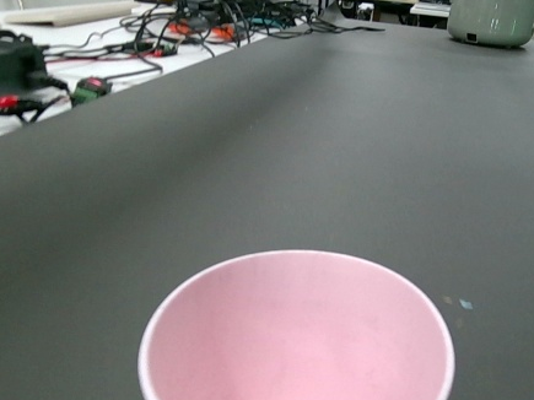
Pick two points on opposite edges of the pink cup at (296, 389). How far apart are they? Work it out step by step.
Physical size ≈ 6.5 cm
Edge pixels: (141, 389), (449, 389)
Size in pixels = 449 - 141 = 308 px
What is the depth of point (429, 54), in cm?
110.3
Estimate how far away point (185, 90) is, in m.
0.657
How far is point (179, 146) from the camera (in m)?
0.465
